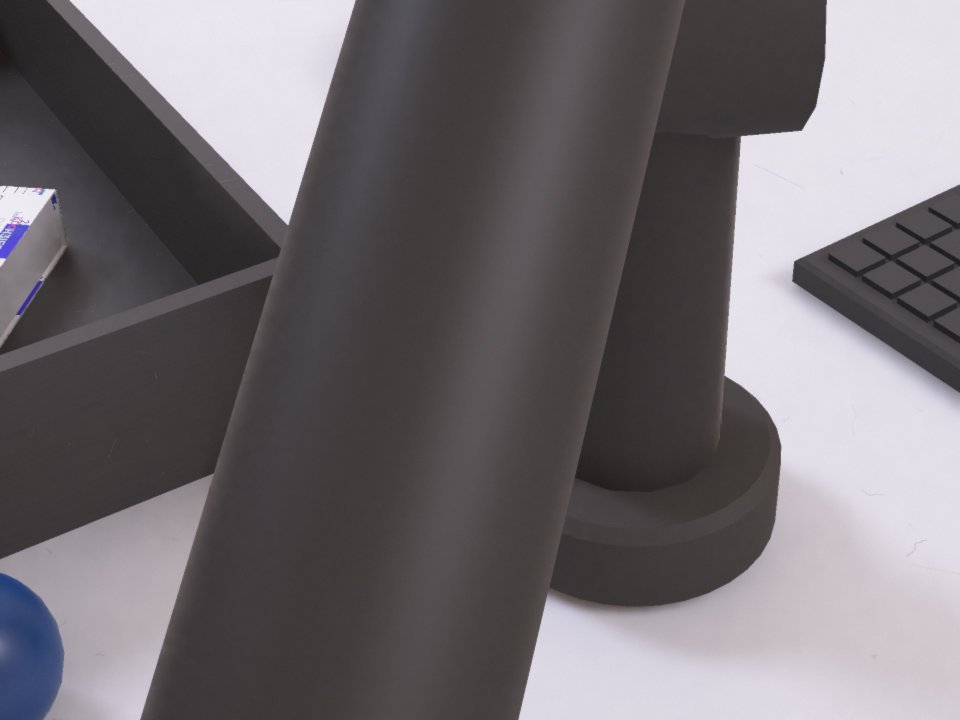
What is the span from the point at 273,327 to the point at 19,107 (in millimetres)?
598

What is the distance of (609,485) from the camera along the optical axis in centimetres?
54.3

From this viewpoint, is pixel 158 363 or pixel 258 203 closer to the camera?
pixel 158 363

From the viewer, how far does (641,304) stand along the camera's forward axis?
497mm

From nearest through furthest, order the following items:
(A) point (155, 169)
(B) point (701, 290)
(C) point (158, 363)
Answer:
(B) point (701, 290)
(C) point (158, 363)
(A) point (155, 169)

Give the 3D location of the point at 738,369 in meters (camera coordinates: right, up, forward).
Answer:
(0.100, -0.004, 0.648)

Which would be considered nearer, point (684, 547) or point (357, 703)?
point (357, 703)

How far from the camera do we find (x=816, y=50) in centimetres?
44.2

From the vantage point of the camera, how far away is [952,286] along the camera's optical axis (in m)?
0.657

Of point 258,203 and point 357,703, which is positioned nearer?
point 357,703

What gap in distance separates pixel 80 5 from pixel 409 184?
0.706 m

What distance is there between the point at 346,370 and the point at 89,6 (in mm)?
716

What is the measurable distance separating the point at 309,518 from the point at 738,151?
27.5cm

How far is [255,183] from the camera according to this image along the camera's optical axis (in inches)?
30.23

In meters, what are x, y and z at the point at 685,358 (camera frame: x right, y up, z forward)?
(0.063, 0.000, 0.514)

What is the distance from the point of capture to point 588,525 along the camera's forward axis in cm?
53.2

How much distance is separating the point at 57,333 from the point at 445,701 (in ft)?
1.519

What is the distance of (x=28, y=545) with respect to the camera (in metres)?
0.582

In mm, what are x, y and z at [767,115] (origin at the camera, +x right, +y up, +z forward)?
(78, 67, 458)

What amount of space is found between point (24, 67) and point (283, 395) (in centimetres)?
62.9

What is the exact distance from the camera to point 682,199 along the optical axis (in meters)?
0.477

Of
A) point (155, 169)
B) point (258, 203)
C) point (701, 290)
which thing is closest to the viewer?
point (701, 290)

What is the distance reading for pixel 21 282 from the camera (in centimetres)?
68.9
